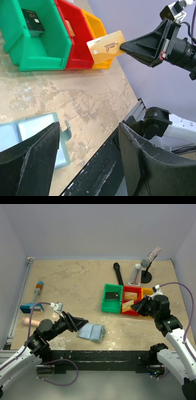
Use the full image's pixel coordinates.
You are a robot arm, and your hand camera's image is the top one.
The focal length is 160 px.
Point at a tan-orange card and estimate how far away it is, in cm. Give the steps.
Position in the image: (104, 47)
Endpoints: (104, 36), (111, 58)
Apparent size = √((111 − 104)² + (58 − 36)²) = 23 px
True size ≈ 5.1 cm
Depth = focal length × true size / apparent size = 160 × 5.1 / 23 = 35.5 cm
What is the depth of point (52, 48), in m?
0.390
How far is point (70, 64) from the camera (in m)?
0.400
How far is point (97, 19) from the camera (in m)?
0.560
